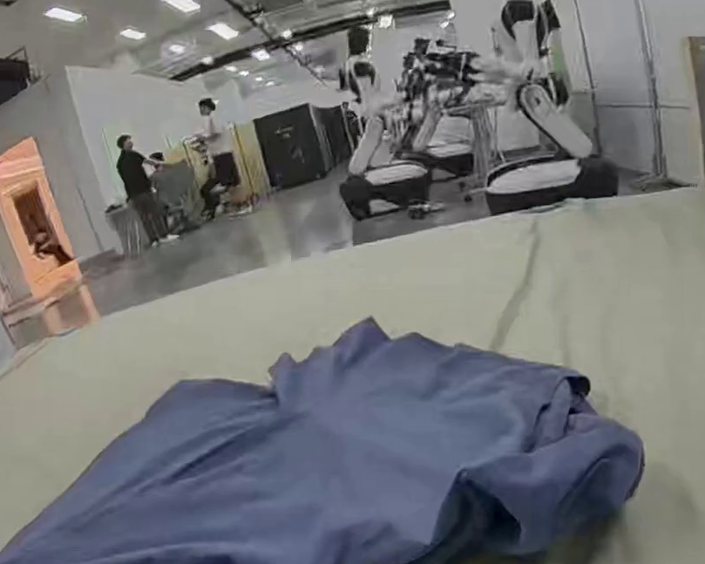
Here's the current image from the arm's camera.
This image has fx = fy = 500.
Depth to point column 486, row 512, please. (Unit: m) 0.25
Next, the distance between point column 675, row 92 and point column 231, row 238. (Unit: m) 4.25
If I'm looking through this camera, how far away is point column 464, row 226, in m? 1.07
Point column 675, row 92 and point column 444, row 181: which one is nearer to the camera? point column 675, row 92
Distance of point column 193, row 227 from the lens, in m? 7.07
Camera distance of point column 0, row 482, in m? 0.52
